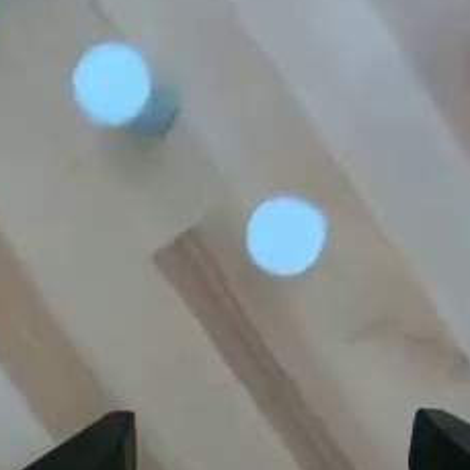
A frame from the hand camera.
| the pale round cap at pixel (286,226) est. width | 2.6cm |
